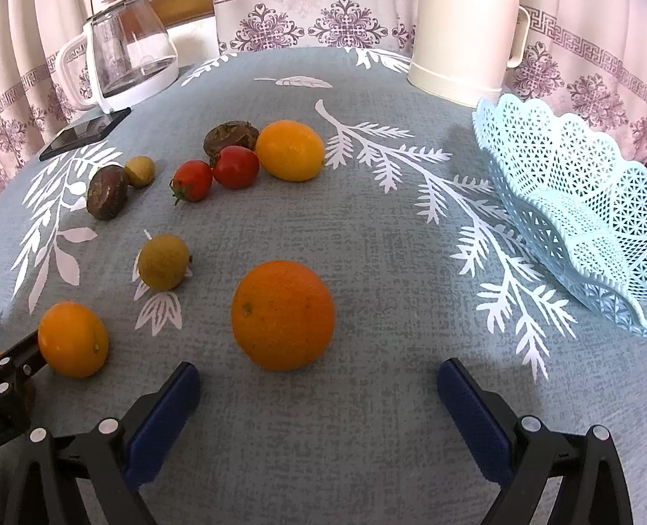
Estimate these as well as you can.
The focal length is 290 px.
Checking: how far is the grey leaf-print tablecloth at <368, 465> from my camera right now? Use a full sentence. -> The distance between the camera and the grey leaf-print tablecloth at <368, 465> comes out to 85 millimetres.
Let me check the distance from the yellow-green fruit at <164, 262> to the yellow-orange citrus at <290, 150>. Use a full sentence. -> The 3D distance between the yellow-green fruit at <164, 262> and the yellow-orange citrus at <290, 150> comes to 95 millimetres.
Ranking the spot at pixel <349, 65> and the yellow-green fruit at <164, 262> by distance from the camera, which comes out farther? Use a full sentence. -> Ranking the spot at pixel <349, 65> and the yellow-green fruit at <164, 262> by depth, the farther comes out as the spot at pixel <349, 65>.
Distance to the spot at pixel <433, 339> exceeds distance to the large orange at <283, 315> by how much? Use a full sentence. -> Measured from the camera, the spot at pixel <433, 339> sits behind the large orange at <283, 315> by 24 millimetres.
